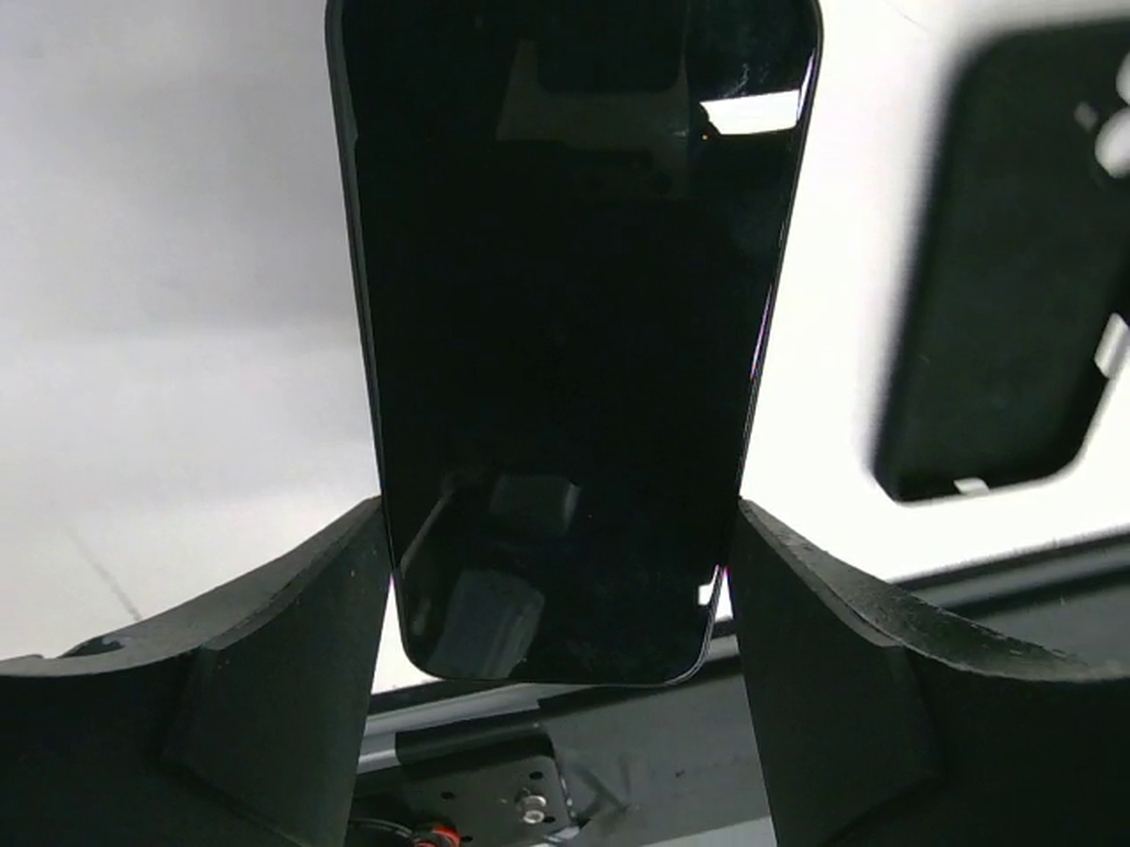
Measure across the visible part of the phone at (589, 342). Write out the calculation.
True size ≈ 6.6 cm
Endpoints: (366, 342), (756, 342)
Size in the image = 756 - 366 = 390 px
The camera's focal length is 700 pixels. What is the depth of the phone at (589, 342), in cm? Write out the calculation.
Distance from the camera = focal length · true size / size in the image = 700 · 6.6 / 390 = 11.8 cm
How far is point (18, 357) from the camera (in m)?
0.177
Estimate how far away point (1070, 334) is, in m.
0.226
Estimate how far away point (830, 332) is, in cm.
21.3
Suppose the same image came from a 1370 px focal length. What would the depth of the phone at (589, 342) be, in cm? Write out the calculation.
Distance from the camera = focal length · true size / size in the image = 1370 · 6.6 / 390 = 23.2 cm
